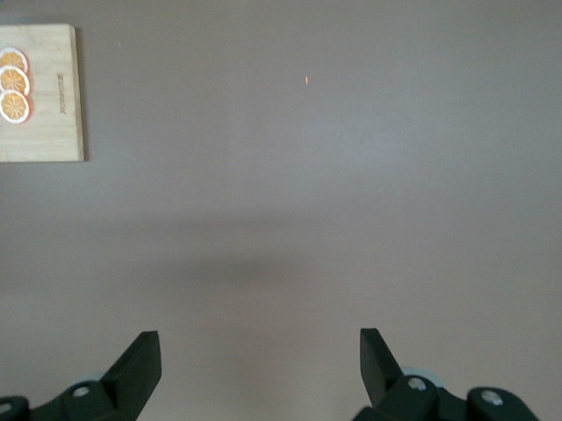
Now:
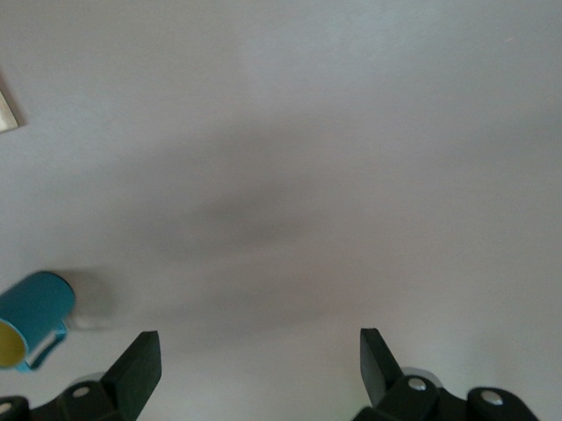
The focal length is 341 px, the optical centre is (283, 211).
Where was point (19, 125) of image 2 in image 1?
[85, 160]
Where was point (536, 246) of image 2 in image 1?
[389, 320]
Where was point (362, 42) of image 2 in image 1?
[299, 168]
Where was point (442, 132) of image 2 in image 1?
[337, 230]
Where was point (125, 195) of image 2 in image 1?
[133, 218]
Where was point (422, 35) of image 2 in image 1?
[333, 173]
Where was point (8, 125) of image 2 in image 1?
[78, 158]
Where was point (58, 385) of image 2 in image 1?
[24, 350]
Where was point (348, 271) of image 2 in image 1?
[264, 308]
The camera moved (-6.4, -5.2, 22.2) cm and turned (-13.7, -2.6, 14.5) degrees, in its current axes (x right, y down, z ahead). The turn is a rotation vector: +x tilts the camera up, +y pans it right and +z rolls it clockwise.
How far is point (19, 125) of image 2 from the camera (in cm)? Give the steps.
Match in image 1: (85, 160)
Lens distortion: small
Corrected for the turn = (85, 160) rotated by (13.7, 2.6, -14.5) degrees = (79, 128)
Shift in x = 79 - 19 = 60 px
Pixels from centre = 79 - 283 = -204 px
Depth = (focal length * move right - pixels from centre * move ahead) / shift = (341 * (-6.4) - (-204) * 22.2) / 60 = (-2182.4 - (-4528.8)) / 60 = 2346.4 / 60 = 39.1 cm
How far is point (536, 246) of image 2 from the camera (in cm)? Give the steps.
Match in image 1: (389, 320)
Lens distortion: small
Corrected for the turn = (389, 320) rotated by (13.7, 2.6, -14.5) degrees = (415, 206)
Shift in x = 415 - 536 = -121 px
Pixels from centre = 415 - 283 = 132 px
Depth = (focal length * move right - pixels from centre * move ahead) / shift = (341 * (-6.4) - 132 * 22.2) / (-121) = (-2182.4 - 2930.4) / (-121) = -5112.8 / (-121) = 42.3 cm
